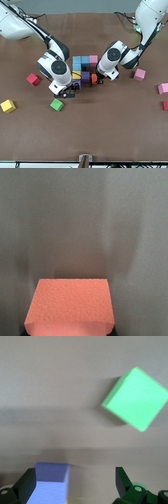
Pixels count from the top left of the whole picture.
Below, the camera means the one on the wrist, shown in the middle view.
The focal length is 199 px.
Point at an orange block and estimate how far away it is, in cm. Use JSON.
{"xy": [70, 312], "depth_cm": 12.9}
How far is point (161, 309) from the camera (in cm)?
18.9
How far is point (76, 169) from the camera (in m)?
0.154
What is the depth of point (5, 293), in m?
0.195
